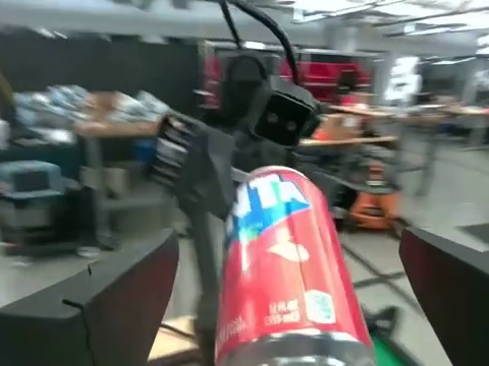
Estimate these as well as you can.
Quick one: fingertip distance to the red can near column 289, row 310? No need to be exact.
The red can near column 289, row 310 is 1in away.
